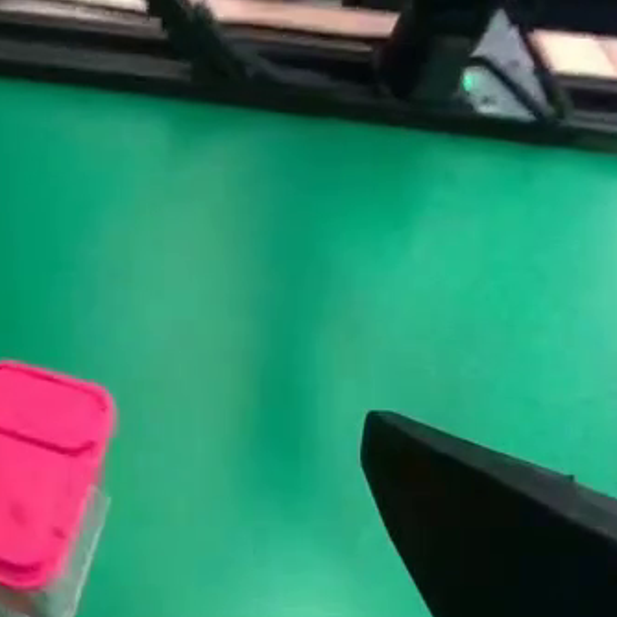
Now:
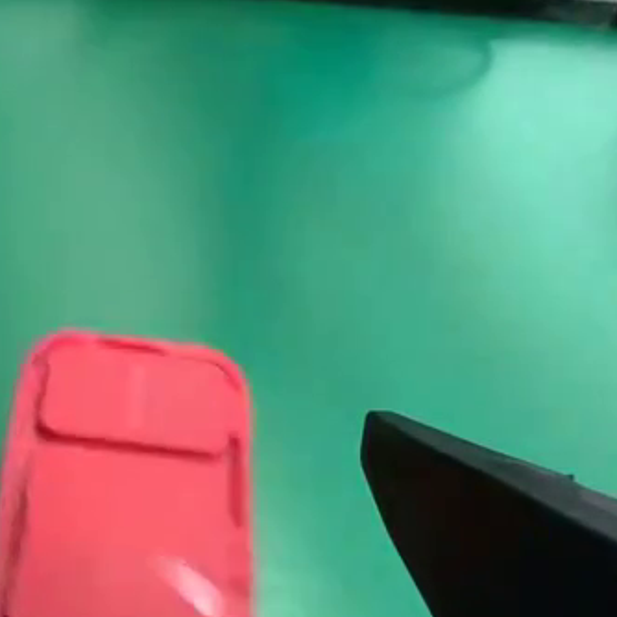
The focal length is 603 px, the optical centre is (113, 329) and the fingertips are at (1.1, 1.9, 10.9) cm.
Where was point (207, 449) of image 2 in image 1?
[68, 448]
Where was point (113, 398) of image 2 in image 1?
[21, 407]
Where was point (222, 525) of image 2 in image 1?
[65, 496]
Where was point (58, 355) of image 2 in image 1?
out of view
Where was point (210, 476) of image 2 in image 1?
[66, 465]
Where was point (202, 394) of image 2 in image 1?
[77, 413]
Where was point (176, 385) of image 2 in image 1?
[61, 404]
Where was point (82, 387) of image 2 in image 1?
[3, 397]
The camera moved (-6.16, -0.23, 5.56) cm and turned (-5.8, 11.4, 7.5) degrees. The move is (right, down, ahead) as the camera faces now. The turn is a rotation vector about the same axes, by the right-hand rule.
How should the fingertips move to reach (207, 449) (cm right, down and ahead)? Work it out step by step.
Match in image 1: (68, 448)
Lens distortion: small
With the camera's turn undone = (68, 448) rotated by (5.8, -11.4, -7.5) degrees = (-42, 401)
Parallax in x = -42 - 207 = -249 px
Pixels from centre = -42 - 113 = -155 px
Depth = (focal length * move right - pixels from centre * move ahead) / parallax = (603 * (-6.16) - (-155) * 5.56) / (-249) = (-3714.48 - (-861.8)) / (-249) = -2852.68 / (-249) = 11.5 cm
Right of the camera = (x - centre x) * depth / focal length = (207 - 113) * 11.5 / 603 = 1.8 cm
Down from the camera = (y - centre y) * depth / focal length = (449 - 329) * 11.5 / 603 = 2.3 cm
From the fingertips = (right, down, depth) - fingertips = (1.8, 2.3, 11.5) - (1.1, 1.9, 10.9) = (0.7, 0.4, 0.6) cm
Between the fingers? yes
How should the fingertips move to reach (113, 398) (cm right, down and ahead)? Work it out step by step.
Match in image 1: (21, 407)
Lens distortion: small
With the camera's turn undone = (21, 407) rotated by (5.8, -11.4, -7.5) degrees = (-98, 368)
Parallax in x = -98 - 113 = -211 px
Pixels from centre = -98 - 113 = -211 px
Depth = (focal length * move right - pixels from centre * move ahead) / parallax = (603 * (-6.16) - (-211) * 5.56) / (-211) = (-3714.48 - (-1173.16)) / (-211) = -2541.32 / (-211) = 12.0 cm
Right of the camera = (x - centre x) * depth / focal length = (113 - 113) * 12.0 / 603 = 0.0 cm
Down from the camera = (y - centre y) * depth / focal length = (398 - 329) * 12.0 / 603 = 1.4 cm
From the fingertips = (right, down, depth) - fingertips = (0.0, 1.4, 12.0) - (1.1, 1.9, 10.9) = (-1.1, -0.5, 1.1) cm
Between the fingers? maybe
